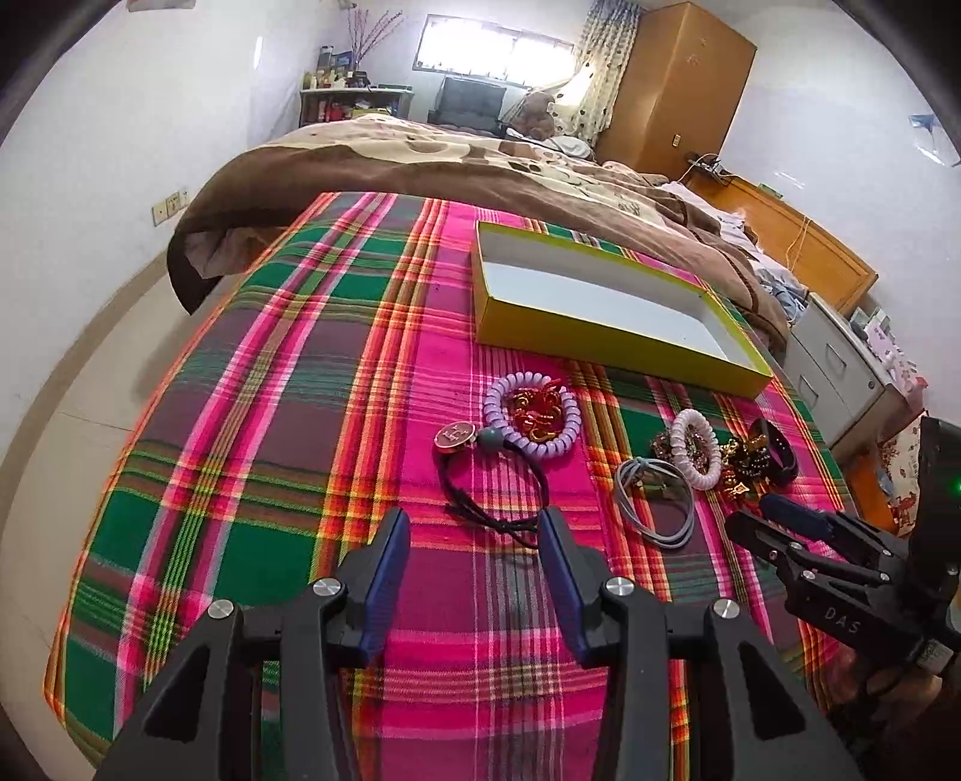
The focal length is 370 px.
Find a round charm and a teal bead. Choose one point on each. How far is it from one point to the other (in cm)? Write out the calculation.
Round charm: at (455, 435), depth ~ 17.3 cm
Teal bead: at (488, 437), depth ~ 17.6 cm
Difference in the image plane ~ 1.6 cm
Depth difference = 17.6 - 17.3 = 0.3 cm
Straight-line distance = sqrt(difference in the image plane**2 + depth difference**2) = sqrt(1.6**2 + 0.3**2) = 1.6 cm
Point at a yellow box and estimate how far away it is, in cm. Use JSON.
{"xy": [545, 294], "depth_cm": 29.9}
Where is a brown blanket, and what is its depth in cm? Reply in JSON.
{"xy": [262, 191], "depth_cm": 55.6}
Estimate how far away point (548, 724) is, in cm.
10.1
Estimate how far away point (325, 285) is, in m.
0.24
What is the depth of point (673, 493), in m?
0.19
